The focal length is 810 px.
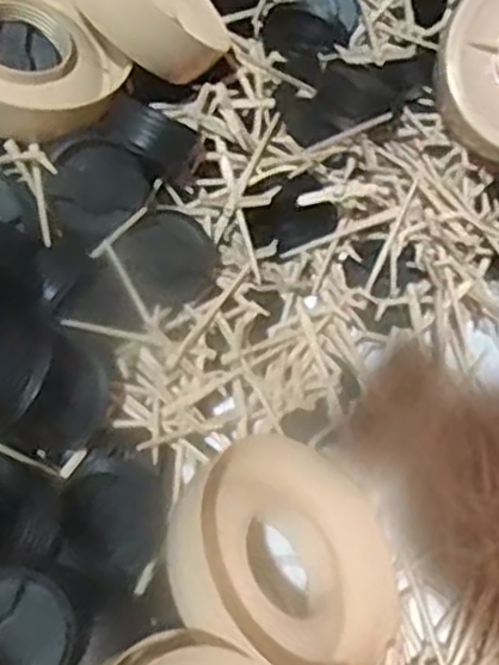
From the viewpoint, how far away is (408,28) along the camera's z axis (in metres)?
0.710

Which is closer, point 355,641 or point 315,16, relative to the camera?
point 355,641

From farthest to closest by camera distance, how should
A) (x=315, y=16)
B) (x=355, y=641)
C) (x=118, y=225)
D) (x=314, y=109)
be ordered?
(x=315, y=16) > (x=314, y=109) > (x=118, y=225) > (x=355, y=641)

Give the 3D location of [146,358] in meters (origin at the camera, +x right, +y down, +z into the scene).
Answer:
(-0.074, 0.019, 0.576)

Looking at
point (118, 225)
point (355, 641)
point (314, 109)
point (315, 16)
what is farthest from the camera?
point (315, 16)

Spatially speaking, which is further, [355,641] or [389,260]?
[389,260]

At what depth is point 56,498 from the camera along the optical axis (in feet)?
1.659

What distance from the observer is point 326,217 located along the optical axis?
64.4 centimetres

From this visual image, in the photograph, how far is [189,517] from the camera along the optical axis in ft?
1.690

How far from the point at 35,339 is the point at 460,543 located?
1.032ft

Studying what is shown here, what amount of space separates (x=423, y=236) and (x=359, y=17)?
231mm

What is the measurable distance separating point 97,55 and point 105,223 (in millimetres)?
142

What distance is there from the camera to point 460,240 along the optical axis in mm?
633

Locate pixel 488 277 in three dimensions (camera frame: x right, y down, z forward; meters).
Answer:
(0.196, -0.045, 0.665)

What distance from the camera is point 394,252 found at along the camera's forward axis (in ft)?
2.108

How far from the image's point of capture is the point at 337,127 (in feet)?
2.097

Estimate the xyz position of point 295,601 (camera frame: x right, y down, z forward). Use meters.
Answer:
(0.033, 0.192, 0.577)

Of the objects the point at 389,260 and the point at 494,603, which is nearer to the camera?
the point at 494,603

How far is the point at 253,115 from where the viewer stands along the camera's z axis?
0.653 meters

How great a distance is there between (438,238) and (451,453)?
16.9cm

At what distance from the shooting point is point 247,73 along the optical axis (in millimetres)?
656

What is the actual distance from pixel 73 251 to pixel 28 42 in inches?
6.32

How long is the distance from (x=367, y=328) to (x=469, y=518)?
6.34 inches
